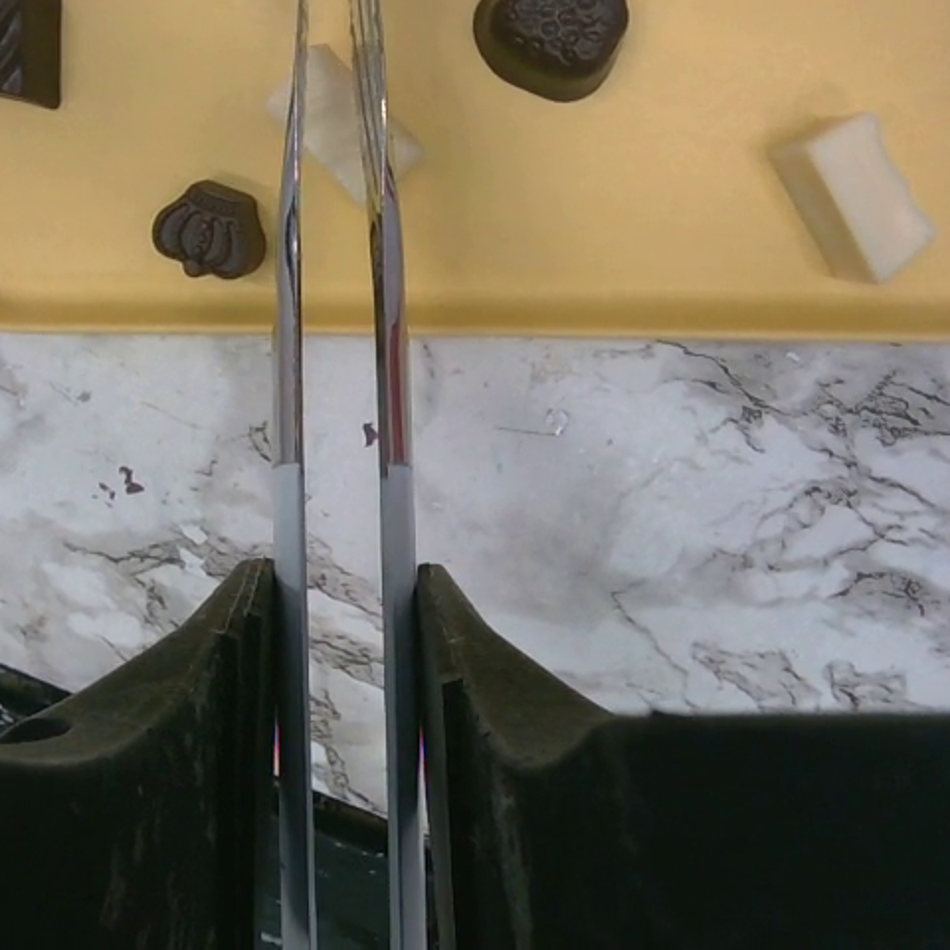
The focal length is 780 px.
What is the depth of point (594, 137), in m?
0.187
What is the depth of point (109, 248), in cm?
21.4
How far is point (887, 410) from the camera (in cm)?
20.6
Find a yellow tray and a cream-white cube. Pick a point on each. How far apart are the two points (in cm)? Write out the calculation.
Yellow tray: at (630, 212), depth: about 19.3 cm
Cream-white cube: at (867, 222), depth: about 16.9 cm
Difference across the image: about 4.6 cm
Depth difference = 19.3 - 16.9 = 2.4 cm
Straight-line distance = sqrt(difference across the image^2 + depth difference^2) = sqrt(4.6^2 + 2.4^2) = 5.2 cm
